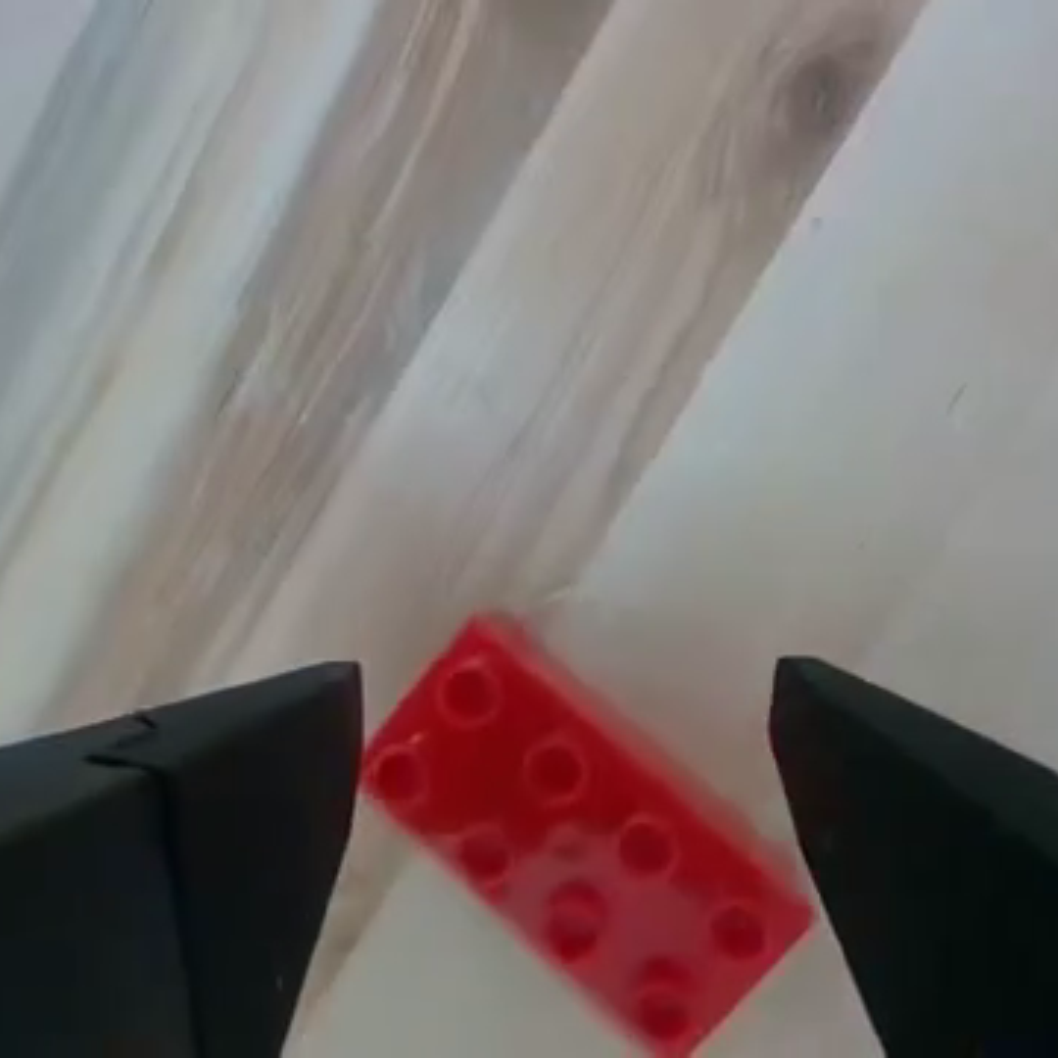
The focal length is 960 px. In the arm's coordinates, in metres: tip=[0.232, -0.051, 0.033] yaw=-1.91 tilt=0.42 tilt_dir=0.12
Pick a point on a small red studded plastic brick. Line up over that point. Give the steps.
Small red studded plastic brick: pixel (586, 871)
Spot straight below the gripper: (596, 664)
Gap right in the image ≈ 0.001 m
Gap up in the image ≈ -0.026 m
Image right, in the arm's axes = (cos(yaw), sin(yaw)) = (cos(-1.91), sin(-1.91)) = (-0.333, -0.943)
Image up, in the arm's axes = (-sin(yaw), cos(yaw)) = (0.943, -0.333)
Move = gap right · image right + gap up · image up = 0.001 · (-0.333, -0.943) + (-0.026) · (0.943, -0.333) = (-0.025, 0.008) m
New position = tip + move = (0.232, -0.051) + (-0.025, 0.008) = (0.207, -0.043) m
Length of the move = √((-0.025)² + 0.008²) = 0.026 m
Lined up to begin with (within 0.02 m)? 0.026 ≥ 0.02, so no
